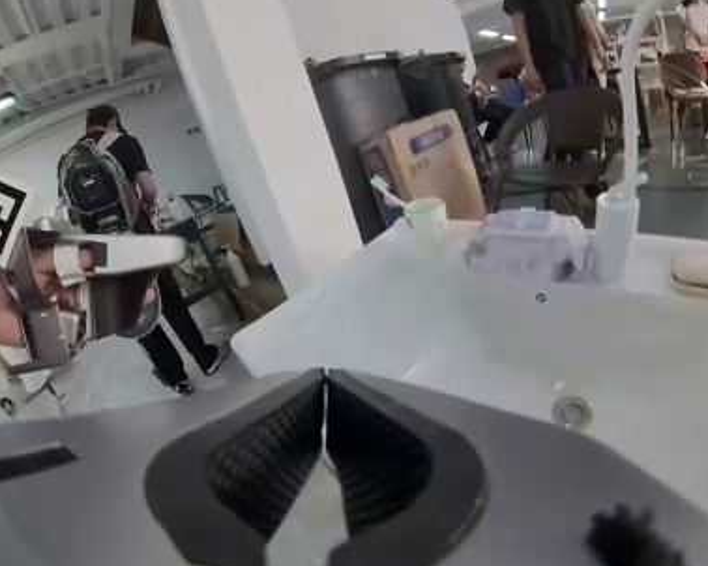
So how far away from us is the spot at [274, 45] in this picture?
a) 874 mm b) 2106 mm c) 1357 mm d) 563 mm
d
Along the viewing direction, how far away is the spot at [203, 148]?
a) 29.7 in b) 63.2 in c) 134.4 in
c
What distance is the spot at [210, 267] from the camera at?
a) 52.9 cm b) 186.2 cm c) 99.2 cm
b
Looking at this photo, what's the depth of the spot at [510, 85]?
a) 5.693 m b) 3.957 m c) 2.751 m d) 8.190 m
c
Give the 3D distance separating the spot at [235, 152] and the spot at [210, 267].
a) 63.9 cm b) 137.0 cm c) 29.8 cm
b
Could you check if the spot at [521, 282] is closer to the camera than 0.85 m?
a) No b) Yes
b
